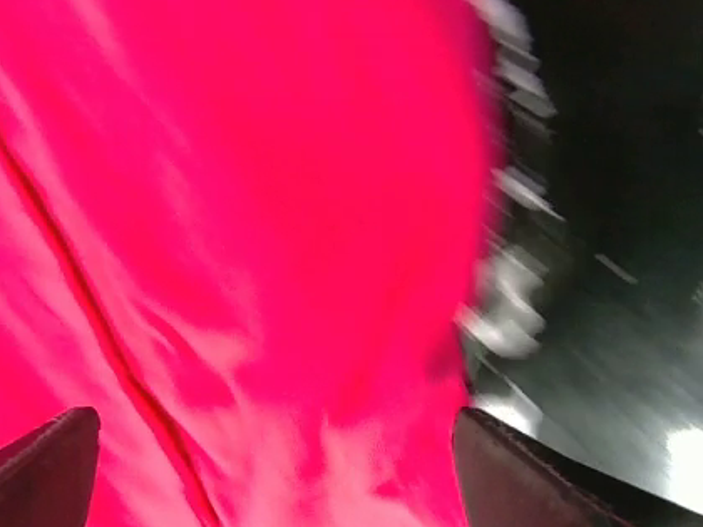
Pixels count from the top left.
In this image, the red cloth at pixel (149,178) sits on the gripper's left.
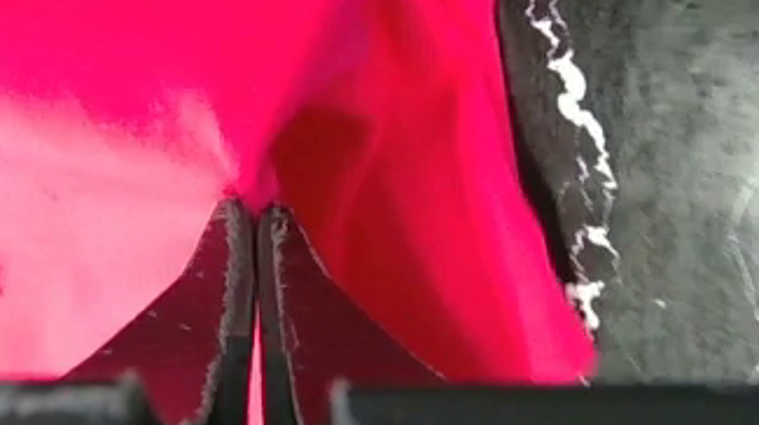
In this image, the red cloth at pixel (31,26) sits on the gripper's left.
